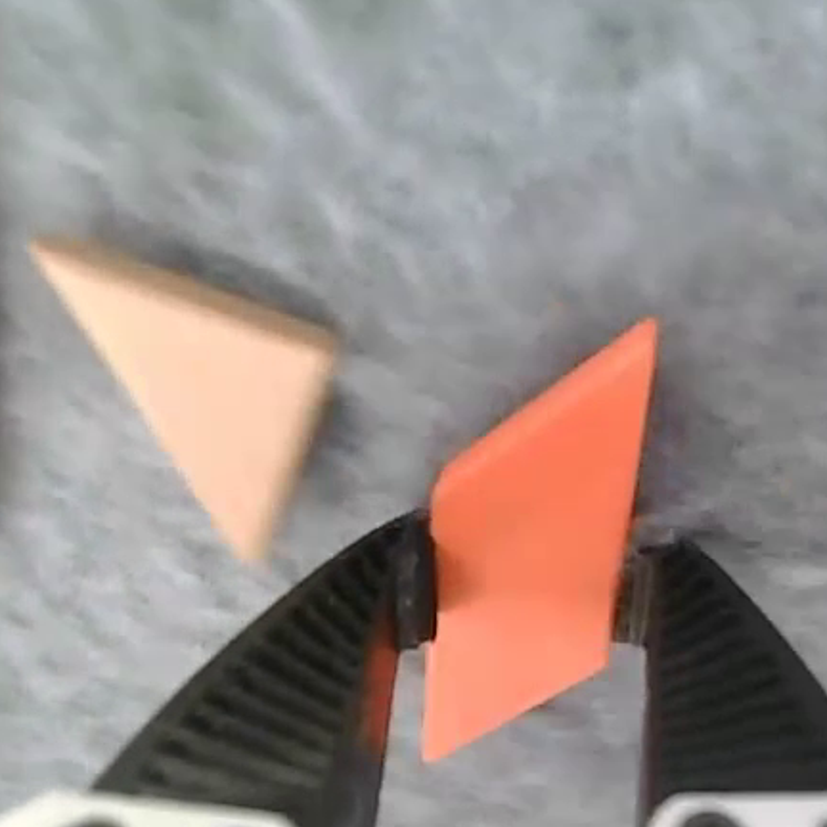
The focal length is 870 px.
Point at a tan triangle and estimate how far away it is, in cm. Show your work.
Pixel: (200, 379)
Edges: (136, 406), (278, 311)
Size in the image = sqrt((278 - 136)^2 + (406 - 311)^2) = 171 px
Actual size ≈ 2.1 cm
Depth = focal length * actual size / size in the image = 870 * 2.1 / 171 = 10.7 cm
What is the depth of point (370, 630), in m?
0.101
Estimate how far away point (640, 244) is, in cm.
10.7
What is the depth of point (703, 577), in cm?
11.2
